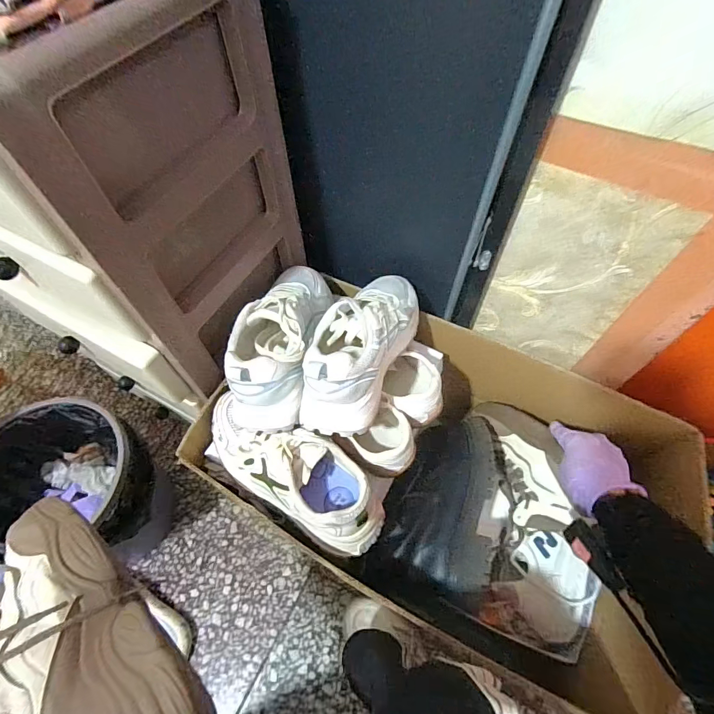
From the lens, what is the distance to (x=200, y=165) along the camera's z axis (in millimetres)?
403

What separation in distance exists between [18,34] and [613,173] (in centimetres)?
46.5

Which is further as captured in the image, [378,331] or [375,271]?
[375,271]

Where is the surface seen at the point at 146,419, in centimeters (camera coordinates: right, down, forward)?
(-45.2, 13.5, 87.8)

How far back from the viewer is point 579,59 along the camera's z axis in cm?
32.5

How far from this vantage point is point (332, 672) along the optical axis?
2.139 feet

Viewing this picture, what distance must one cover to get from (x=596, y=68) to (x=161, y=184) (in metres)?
0.376

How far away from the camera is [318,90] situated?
471 millimetres

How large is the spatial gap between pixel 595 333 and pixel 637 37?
1.071 ft

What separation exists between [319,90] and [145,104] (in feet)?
0.697

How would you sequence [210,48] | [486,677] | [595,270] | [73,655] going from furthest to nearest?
[595,270]
[210,48]
[486,677]
[73,655]

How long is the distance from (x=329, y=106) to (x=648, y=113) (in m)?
0.322

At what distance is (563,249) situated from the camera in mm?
463

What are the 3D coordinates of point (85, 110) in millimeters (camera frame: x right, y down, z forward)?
(-191, -174, 288)

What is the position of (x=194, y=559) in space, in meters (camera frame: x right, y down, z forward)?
(-0.292, 0.364, 0.736)

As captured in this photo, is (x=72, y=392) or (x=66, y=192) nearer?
(x=66, y=192)

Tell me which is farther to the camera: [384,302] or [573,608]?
[573,608]

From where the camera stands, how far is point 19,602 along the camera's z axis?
297 mm

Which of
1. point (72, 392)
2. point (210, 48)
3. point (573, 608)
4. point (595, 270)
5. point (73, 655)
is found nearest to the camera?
point (73, 655)

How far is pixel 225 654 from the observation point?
0.668 m

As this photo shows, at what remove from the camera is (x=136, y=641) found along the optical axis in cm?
27.8

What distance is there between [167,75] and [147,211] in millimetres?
113

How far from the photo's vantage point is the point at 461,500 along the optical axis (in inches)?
21.82
